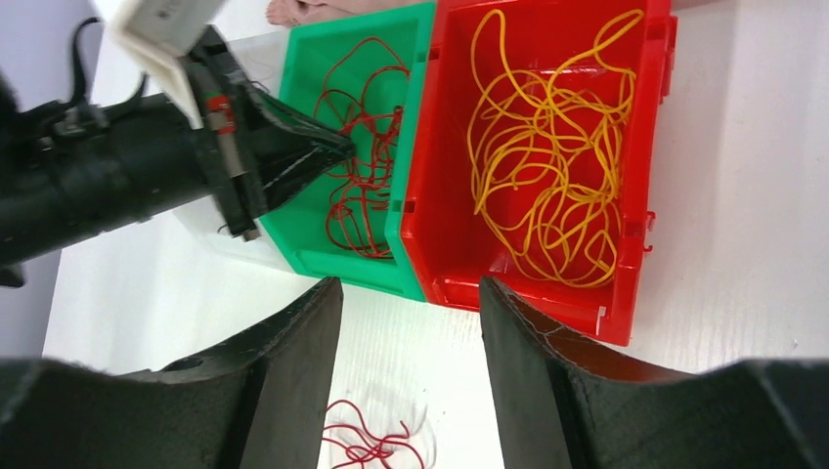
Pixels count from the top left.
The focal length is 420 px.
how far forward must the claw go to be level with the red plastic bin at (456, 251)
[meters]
It's 0.085 meters.
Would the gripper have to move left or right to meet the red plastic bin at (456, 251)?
Going by the photo, right.
